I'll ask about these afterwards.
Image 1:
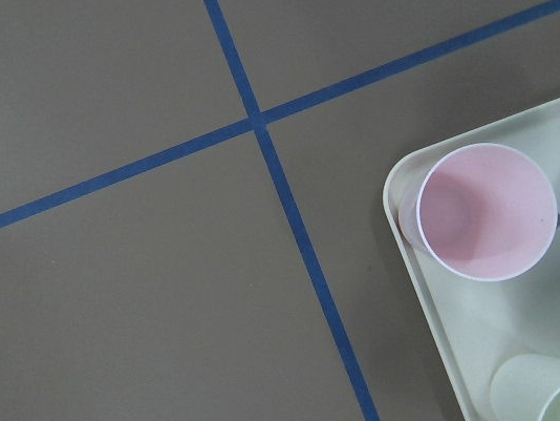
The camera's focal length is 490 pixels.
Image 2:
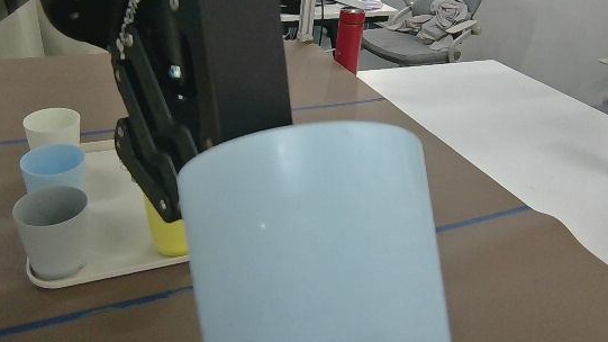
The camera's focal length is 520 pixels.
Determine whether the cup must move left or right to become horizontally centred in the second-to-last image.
left
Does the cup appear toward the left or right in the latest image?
left
